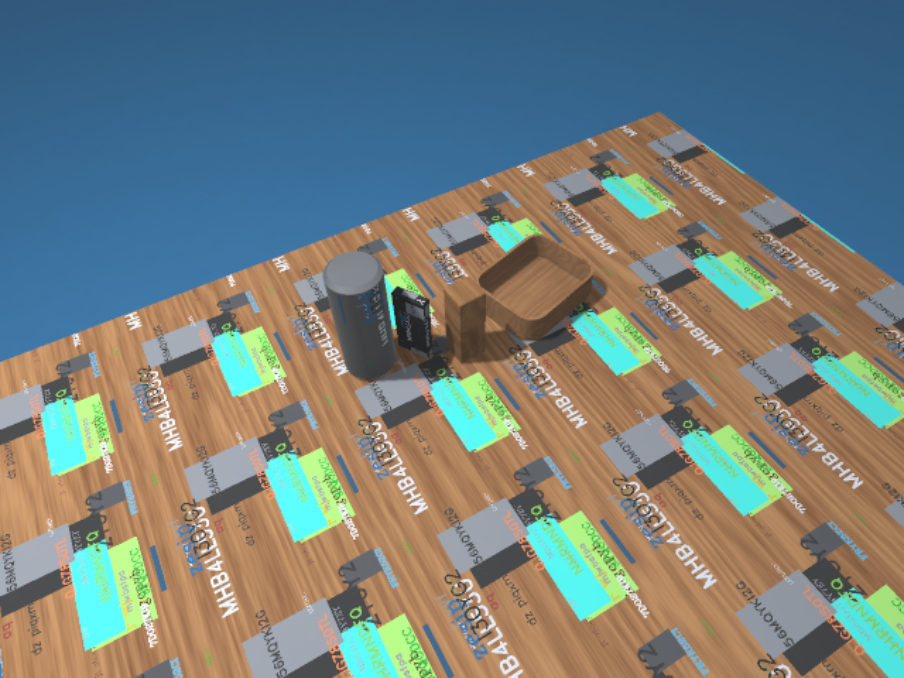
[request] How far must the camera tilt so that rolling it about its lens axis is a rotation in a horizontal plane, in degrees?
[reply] 39
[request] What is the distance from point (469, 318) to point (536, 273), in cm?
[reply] 15.5
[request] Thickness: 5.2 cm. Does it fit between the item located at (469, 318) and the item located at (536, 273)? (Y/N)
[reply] N
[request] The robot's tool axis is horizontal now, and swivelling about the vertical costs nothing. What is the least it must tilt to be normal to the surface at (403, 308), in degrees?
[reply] 0
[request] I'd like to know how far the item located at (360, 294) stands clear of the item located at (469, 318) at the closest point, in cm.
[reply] 5.4
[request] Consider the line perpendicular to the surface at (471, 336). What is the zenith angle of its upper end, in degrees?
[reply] 90
